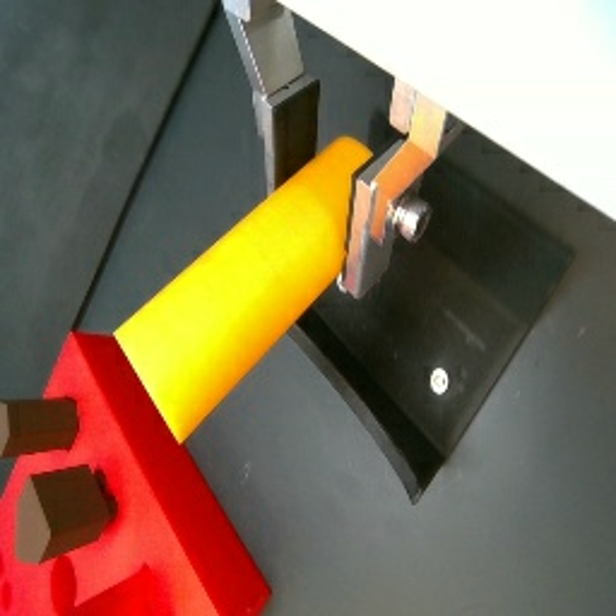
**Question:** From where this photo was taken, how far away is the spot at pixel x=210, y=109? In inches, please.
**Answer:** 13.2 in

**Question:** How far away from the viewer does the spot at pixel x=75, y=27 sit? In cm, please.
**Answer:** 32.0 cm

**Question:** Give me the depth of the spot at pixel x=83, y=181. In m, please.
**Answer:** 0.358 m

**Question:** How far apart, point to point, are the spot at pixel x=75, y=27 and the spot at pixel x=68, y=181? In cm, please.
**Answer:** 10.1 cm

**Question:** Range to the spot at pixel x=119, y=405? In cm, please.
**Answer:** 30.0 cm

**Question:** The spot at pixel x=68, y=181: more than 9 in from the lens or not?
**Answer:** yes

